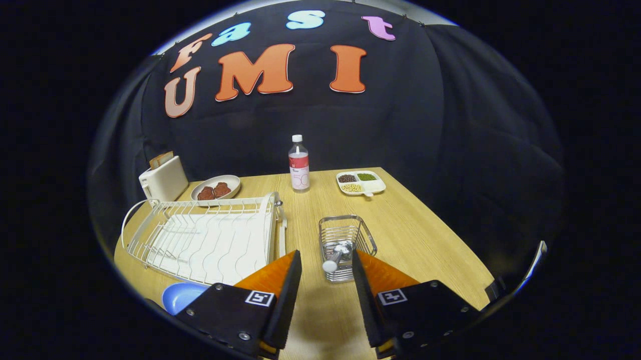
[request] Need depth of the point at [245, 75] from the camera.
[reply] The point at [245, 75] sits about 455 mm away.
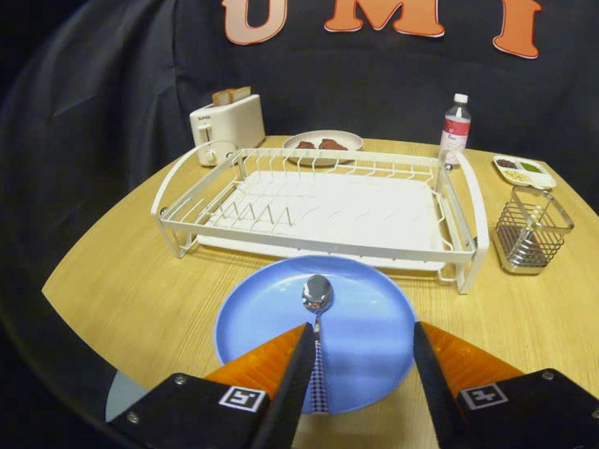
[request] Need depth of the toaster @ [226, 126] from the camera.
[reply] The toaster @ [226, 126] sits about 533 mm away.
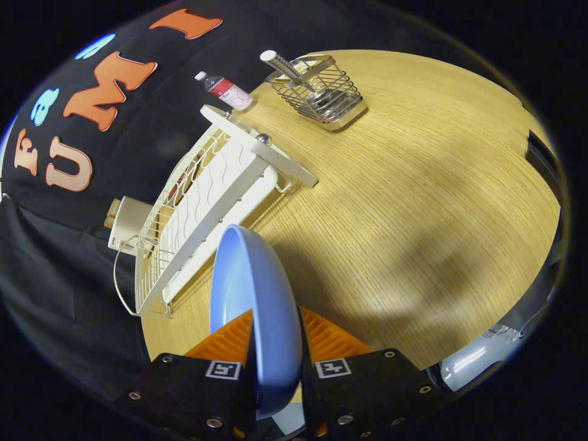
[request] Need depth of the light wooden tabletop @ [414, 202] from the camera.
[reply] The light wooden tabletop @ [414, 202] sits about 134 mm away.
